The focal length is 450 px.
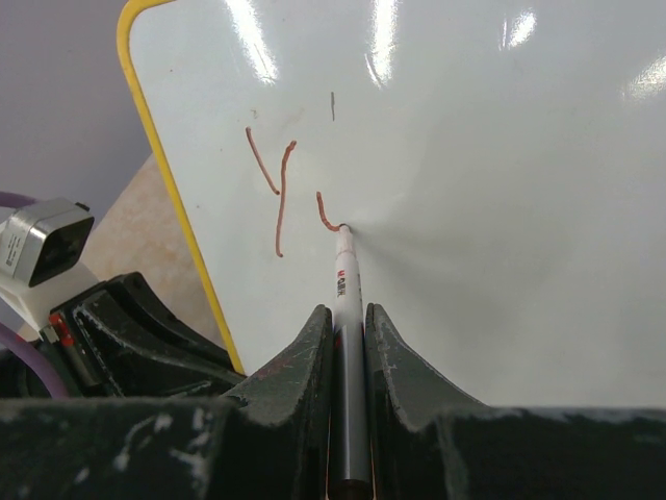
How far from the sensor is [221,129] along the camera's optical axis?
210 mm

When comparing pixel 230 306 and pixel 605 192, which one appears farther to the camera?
pixel 230 306

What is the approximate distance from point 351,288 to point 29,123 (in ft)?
1.764

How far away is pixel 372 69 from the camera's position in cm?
17.1

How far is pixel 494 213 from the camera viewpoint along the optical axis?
178 millimetres

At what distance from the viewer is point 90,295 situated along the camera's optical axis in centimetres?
28.4

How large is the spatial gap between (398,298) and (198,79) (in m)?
0.135

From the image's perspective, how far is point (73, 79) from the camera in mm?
546

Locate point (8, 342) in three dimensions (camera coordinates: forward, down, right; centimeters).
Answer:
(22.4, 4.4, -15.4)

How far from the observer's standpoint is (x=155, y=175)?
0.560 m

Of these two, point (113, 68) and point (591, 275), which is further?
point (113, 68)

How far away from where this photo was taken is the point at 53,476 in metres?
0.032

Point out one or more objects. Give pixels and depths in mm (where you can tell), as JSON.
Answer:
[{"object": "marker", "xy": [343, 273]}, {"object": "whiteboard", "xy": [548, 208], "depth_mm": 169}]

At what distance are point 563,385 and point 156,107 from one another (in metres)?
0.233

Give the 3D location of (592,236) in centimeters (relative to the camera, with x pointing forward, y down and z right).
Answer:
(16.7, -0.5, 10.1)

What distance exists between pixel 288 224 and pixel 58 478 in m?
0.191

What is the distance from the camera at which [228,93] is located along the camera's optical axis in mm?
200

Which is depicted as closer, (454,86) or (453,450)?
(453,450)
